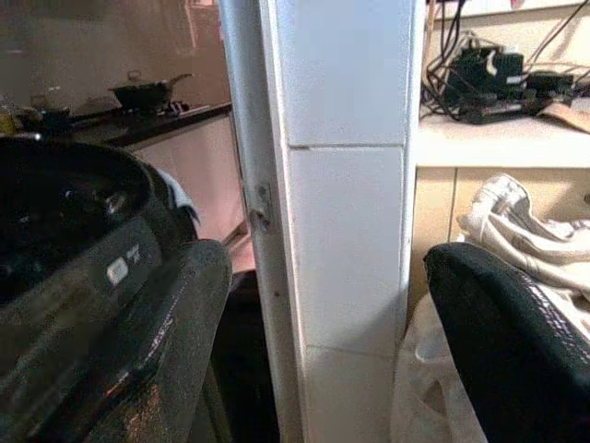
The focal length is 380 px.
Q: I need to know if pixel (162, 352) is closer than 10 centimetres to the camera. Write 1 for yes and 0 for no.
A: 1
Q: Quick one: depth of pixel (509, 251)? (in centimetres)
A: About 41.2 centimetres from the camera.
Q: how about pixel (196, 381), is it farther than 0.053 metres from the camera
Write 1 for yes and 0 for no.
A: 1
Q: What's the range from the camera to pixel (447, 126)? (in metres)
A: Pixel (447, 126) sits about 0.747 metres away.
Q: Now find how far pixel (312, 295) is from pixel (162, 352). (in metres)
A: It comes to 0.430 metres.
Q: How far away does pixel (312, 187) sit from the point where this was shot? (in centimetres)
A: About 41.6 centimetres.
